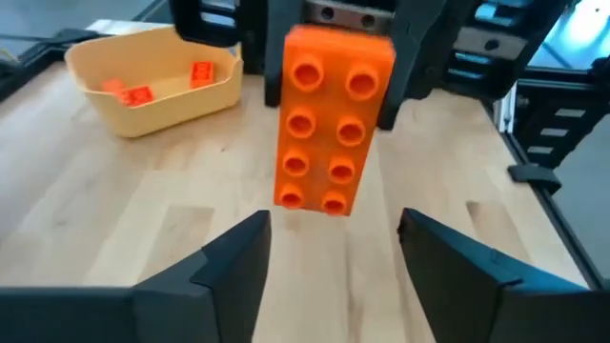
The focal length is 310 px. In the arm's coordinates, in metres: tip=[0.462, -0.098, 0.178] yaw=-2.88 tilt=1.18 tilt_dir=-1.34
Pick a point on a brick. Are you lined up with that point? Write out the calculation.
Brick: at (328, 120)
Spot straight below the gripper: (336, 228)
Offset right in the picture: about -0.006 m
Offset up in the picture: about 0.016 m
Picture right, in the arm's axes = (cos(yaw), sin(yaw)) = (cos(-2.88), sin(-2.88)) = (-0.966, -0.259)
Picture up, in the arm's axes = (-sin(yaw), cos(yaw)) = (0.259, -0.966)
Move = offset right * picture right + offset up * picture up = -0.006 * (-0.966, -0.259) + 0.016 * (0.259, -0.966) = (0.010, -0.014) m
New position = tip + move = (0.462, -0.098) + (0.010, -0.014) = (0.472, -0.112) m
Distance to move = sqrt(0.010^2 + (-0.014)^2) = 0.017 m
Lined up (within 0.02 m)? 0.017 < 0.02, so yes
